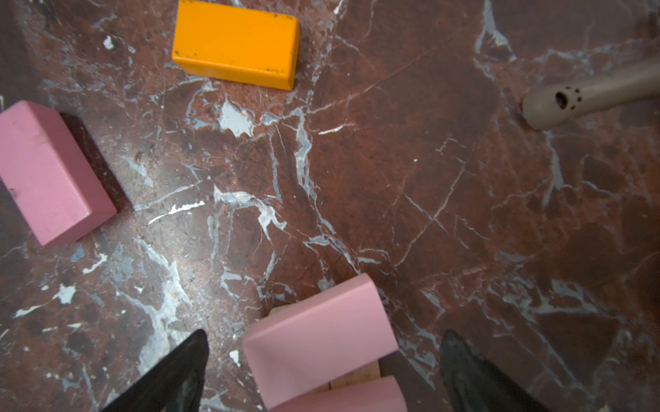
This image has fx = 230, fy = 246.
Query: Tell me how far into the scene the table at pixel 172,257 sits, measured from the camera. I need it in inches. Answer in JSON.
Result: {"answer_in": 4.9}
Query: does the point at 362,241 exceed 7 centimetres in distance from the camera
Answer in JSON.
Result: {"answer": true}
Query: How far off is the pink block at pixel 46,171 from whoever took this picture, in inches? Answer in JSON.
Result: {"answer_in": 4.3}
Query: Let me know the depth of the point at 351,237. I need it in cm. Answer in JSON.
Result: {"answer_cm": 12.7}
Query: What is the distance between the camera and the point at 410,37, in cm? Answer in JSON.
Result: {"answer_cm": 12.8}
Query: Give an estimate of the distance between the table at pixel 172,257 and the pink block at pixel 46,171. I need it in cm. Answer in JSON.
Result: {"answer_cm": 6.6}
